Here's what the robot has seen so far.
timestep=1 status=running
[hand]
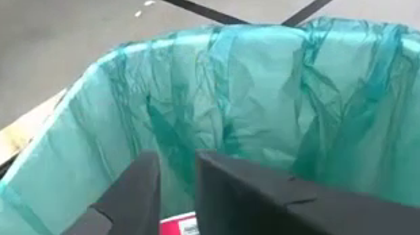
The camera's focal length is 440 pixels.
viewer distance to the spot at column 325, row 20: 21.8 cm.
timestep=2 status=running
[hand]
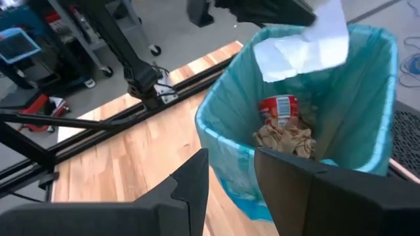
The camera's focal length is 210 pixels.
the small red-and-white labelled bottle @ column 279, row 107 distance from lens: 34.5 cm.
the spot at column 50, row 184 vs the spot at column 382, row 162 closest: The spot at column 382, row 162.
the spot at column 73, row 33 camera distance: 208.3 cm.
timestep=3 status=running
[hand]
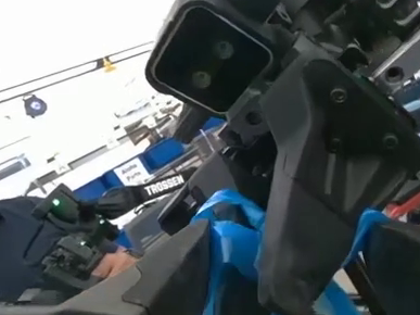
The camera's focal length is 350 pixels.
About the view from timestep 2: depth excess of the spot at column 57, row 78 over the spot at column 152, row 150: 171.9 cm.
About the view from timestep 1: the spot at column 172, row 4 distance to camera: 253.6 cm.
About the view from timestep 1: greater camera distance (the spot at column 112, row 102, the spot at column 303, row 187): The spot at column 112, row 102.
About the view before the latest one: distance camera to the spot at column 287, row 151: 28.8 cm.
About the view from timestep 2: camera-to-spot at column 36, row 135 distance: 196.8 cm.
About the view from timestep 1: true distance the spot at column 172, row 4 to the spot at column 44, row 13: 97.6 cm.
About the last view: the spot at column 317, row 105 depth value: 10.9 cm.
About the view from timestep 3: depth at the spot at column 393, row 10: 12.6 cm.
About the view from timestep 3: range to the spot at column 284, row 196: 10.1 cm.
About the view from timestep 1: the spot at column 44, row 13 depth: 285.6 cm.
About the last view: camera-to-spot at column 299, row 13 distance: 13.7 cm.
